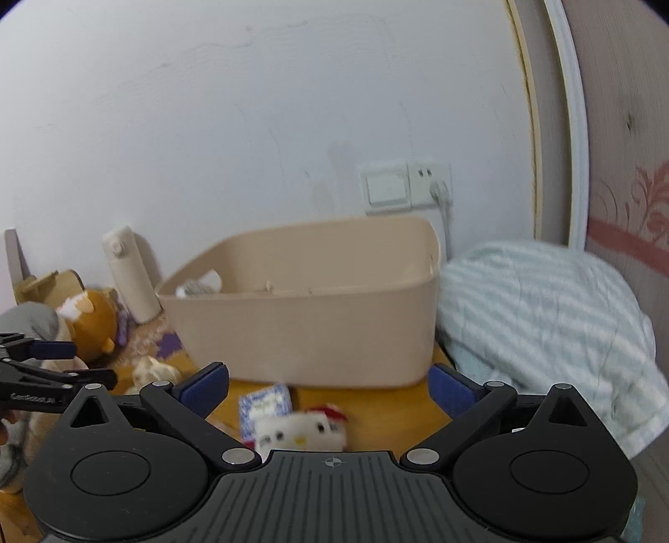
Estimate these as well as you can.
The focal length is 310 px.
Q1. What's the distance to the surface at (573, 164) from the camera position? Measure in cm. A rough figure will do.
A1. 43 centimetres

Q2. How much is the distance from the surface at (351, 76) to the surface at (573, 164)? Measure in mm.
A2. 429 millimetres

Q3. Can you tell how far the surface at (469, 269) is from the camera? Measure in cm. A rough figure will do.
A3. 45 centimetres

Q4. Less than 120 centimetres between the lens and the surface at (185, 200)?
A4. Yes

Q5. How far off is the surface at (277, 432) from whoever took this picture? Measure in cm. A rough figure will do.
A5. 20 centimetres

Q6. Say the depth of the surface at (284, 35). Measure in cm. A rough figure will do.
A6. 41 centimetres

